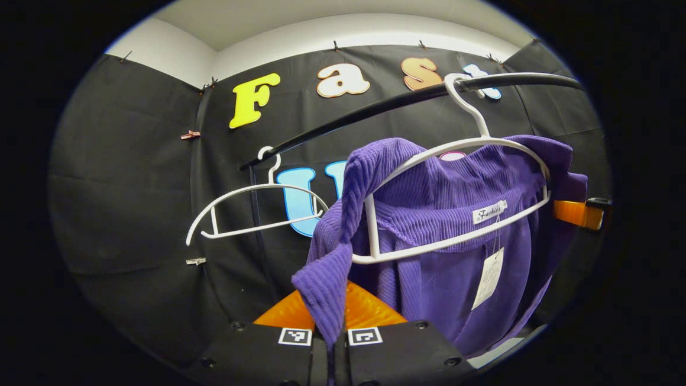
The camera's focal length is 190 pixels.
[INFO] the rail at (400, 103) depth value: 18.7 centimeters
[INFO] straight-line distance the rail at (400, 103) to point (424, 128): 49.5 centimeters
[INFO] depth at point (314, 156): 68.2 centimeters
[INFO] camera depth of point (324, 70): 69.5 centimeters
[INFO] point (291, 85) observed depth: 71.2 centimeters
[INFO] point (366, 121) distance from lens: 65.4 centimeters
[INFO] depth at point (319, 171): 67.7 centimeters
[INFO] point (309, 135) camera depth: 28.0 centimeters
